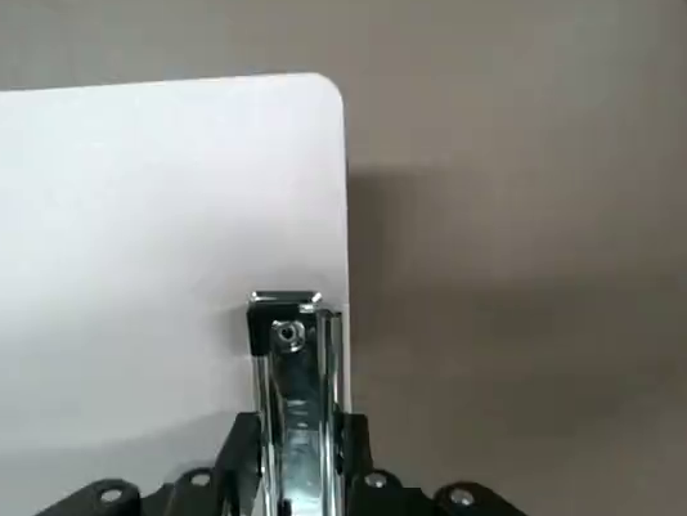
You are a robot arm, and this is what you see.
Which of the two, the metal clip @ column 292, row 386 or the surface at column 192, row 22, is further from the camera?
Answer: The surface at column 192, row 22.
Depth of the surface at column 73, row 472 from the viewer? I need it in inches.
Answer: About 6.2 inches.
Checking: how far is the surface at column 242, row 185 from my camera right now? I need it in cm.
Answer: About 14.0 centimetres.
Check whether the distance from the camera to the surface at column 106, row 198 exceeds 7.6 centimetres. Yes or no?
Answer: Yes.
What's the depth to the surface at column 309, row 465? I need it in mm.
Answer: About 149 millimetres.
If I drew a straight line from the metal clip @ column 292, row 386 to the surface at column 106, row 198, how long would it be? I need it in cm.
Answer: About 7.5 centimetres.
